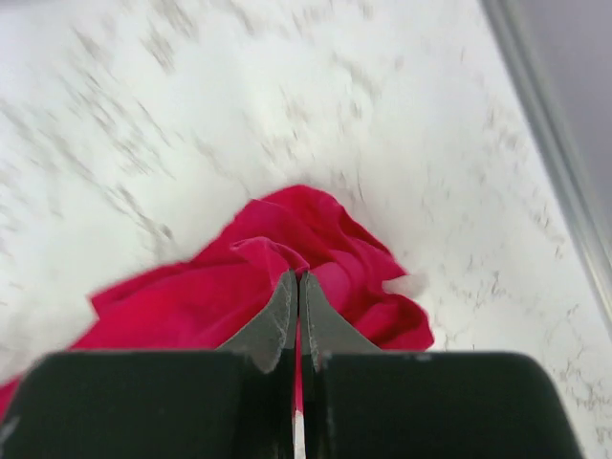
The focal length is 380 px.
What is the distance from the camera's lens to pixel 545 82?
1.432 ft

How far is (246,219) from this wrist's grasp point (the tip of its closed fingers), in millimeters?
242

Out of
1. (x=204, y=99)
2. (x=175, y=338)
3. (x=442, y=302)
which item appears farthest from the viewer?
(x=204, y=99)

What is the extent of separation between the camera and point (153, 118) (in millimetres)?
409

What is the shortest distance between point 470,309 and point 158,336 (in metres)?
0.306

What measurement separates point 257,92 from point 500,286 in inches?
12.92

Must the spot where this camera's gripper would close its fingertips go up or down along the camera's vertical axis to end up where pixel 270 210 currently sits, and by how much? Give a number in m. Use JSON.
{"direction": "up", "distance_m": 0.040}

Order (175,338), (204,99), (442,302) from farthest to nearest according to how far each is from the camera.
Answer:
(204,99), (442,302), (175,338)

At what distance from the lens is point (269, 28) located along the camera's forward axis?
1.390 ft

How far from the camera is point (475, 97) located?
40.7 cm

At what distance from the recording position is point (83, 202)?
396 mm

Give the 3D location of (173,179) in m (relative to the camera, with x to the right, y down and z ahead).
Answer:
(-0.139, -0.054, 0.398)

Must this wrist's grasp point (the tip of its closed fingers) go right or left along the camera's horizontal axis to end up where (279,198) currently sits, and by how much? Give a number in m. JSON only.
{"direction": "left", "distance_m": 0.023}

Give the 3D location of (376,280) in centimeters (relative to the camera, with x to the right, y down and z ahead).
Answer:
(7.0, 4.9, 36.5)

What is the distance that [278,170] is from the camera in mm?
398

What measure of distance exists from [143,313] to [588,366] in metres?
0.436

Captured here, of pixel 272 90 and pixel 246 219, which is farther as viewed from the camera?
pixel 272 90

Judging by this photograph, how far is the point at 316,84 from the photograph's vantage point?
0.412 metres

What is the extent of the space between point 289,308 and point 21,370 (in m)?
0.403

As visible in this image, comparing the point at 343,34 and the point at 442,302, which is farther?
the point at 343,34

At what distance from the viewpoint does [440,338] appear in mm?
369

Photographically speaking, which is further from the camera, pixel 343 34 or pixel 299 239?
pixel 343 34

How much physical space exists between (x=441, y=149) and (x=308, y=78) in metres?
0.164

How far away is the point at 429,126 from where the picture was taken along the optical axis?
403 mm

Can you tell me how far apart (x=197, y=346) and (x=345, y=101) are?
29.3 centimetres

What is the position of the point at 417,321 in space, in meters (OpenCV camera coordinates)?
(0.108, 0.087, 0.355)

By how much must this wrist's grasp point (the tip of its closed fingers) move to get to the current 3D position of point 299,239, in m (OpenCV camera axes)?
(-0.002, -0.012, 0.220)
